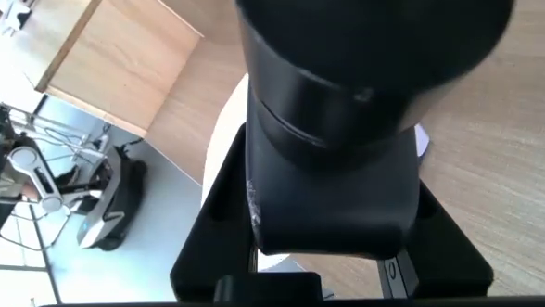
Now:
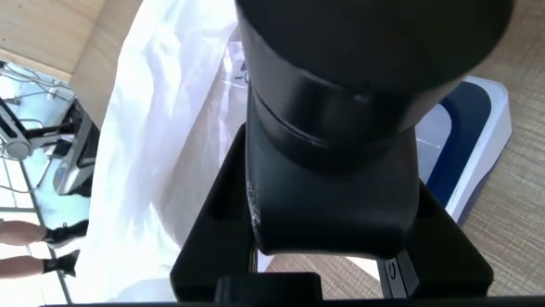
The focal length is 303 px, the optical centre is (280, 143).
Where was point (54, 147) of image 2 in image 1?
[79, 203]
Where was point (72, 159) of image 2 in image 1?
[98, 214]
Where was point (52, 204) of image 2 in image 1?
[65, 263]
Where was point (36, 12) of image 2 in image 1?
[133, 89]
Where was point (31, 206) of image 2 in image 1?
[42, 265]
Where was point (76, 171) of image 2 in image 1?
[101, 224]
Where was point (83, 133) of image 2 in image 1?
[111, 189]
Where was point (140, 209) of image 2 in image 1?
hidden
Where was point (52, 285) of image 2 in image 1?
out of view
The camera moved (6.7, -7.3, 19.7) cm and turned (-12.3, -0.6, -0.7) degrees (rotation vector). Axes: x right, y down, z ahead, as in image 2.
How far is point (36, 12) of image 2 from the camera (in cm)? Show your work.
Same point in image 1: (133, 89)
Lens distortion: small
Without the rotation = (133, 89) rotated by (12.3, 0.6, 0.7) degrees = (129, 17)
Parallax in x = 129 - 36 = 93 px
Pixels from centre = 129 - 280 = -151 px
Depth = (focal length * move right - pixels from centre * move ahead) / parallax = (303 * 6.7 - (-151) * 19.7) / 93 = (2030.1 - (-2974.7)) / 93 = 5004.8 / 93 = 53.8 cm
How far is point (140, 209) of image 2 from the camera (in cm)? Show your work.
Same point in image 1: hidden, so can't triangulate
Estimated depth ≈ 32.3 cm
